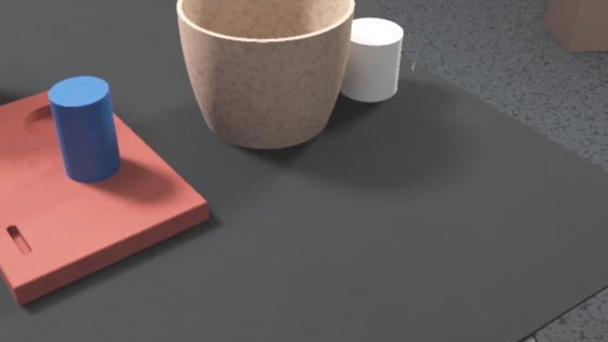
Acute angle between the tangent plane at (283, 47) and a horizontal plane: 89 deg
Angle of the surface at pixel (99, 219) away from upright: 90 deg
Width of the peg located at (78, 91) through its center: 0.024 m
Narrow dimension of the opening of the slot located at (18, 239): 0.004 m
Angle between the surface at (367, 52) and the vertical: 0 deg
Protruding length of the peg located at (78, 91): 0.038 m
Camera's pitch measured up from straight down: 53 deg
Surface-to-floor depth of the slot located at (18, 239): 0.004 m
